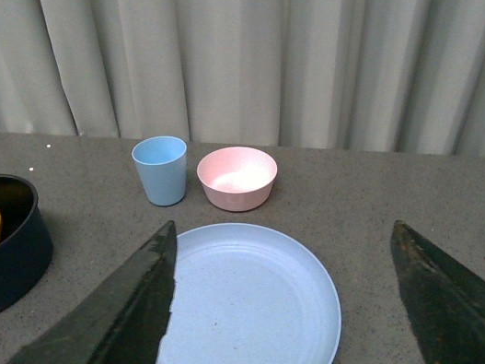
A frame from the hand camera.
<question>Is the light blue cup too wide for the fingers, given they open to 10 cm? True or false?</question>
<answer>false</answer>
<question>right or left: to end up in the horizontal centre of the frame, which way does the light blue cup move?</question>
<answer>right</answer>
